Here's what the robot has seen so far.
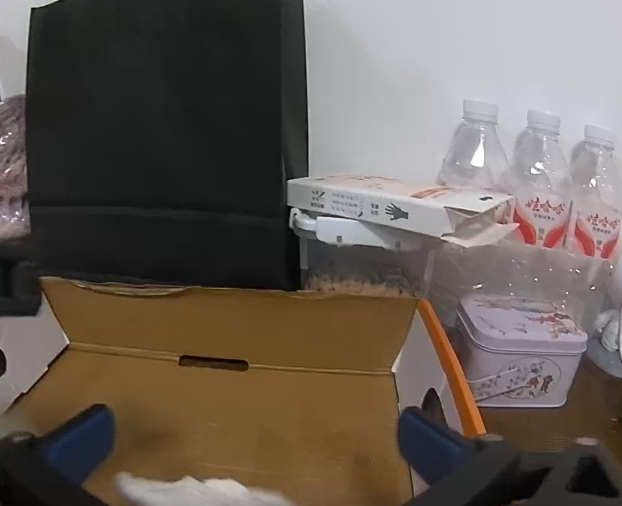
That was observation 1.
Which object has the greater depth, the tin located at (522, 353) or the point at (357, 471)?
The tin located at (522, 353)
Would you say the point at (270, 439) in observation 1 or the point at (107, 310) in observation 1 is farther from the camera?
The point at (107, 310) in observation 1
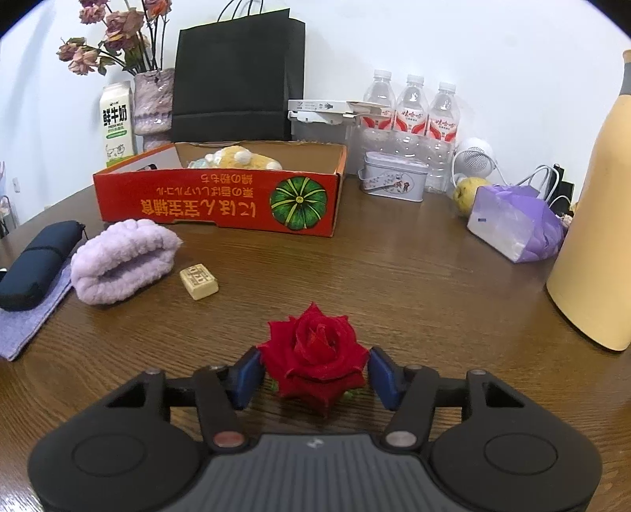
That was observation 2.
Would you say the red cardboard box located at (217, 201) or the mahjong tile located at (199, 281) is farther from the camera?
The red cardboard box
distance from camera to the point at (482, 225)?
Approximately 34.0 centimetres
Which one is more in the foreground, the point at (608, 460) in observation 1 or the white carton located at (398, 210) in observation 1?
The point at (608, 460) in observation 1
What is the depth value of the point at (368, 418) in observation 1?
Approximately 29.4 centimetres
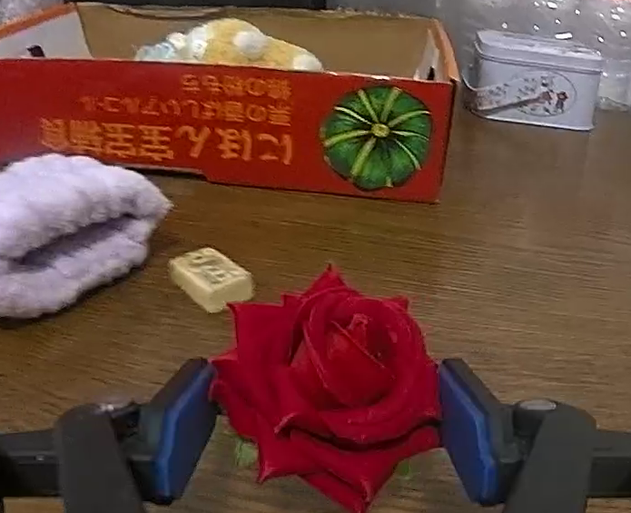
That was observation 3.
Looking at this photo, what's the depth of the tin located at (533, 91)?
Approximately 50.7 centimetres
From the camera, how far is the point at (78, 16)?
Approximately 55.6 centimetres
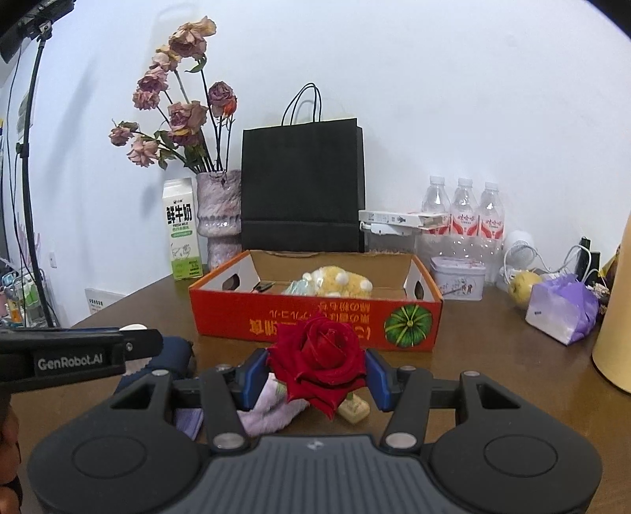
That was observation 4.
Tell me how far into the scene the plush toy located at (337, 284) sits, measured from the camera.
Approximately 40.2 centimetres
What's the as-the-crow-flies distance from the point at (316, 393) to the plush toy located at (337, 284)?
Approximately 28.5 centimetres
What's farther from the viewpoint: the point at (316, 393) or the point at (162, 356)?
The point at (162, 356)
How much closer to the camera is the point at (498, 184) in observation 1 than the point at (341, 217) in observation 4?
16.9 centimetres
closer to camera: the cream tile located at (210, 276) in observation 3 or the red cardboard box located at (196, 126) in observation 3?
The cream tile
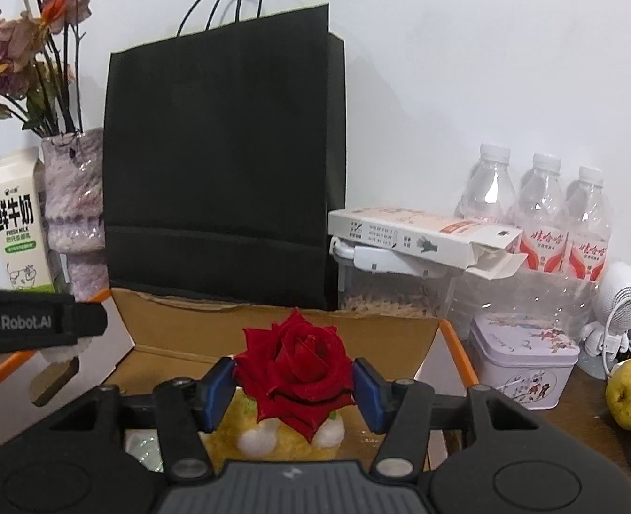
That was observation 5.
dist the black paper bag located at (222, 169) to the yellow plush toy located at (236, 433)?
Approximately 21.7 centimetres
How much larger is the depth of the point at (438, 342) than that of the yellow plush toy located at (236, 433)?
Approximately 12.2 centimetres
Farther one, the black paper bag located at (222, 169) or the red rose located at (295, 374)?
The black paper bag
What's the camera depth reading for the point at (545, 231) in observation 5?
Approximately 29.7 centimetres
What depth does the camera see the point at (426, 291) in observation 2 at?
Approximately 24.3 centimetres
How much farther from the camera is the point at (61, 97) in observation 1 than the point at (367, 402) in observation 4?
5.5 centimetres
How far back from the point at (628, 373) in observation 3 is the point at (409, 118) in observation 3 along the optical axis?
Approximately 10.5 centimetres
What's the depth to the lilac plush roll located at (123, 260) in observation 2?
Approximately 18.8 centimetres
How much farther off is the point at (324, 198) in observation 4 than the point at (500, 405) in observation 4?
Approximately 46.7 centimetres
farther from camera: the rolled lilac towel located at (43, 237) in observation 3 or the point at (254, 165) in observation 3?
The point at (254, 165) in observation 3
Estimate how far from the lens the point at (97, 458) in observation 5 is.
Approximately 4.7 centimetres
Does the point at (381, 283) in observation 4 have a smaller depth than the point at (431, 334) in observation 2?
No
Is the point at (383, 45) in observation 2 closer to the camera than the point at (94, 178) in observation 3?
No
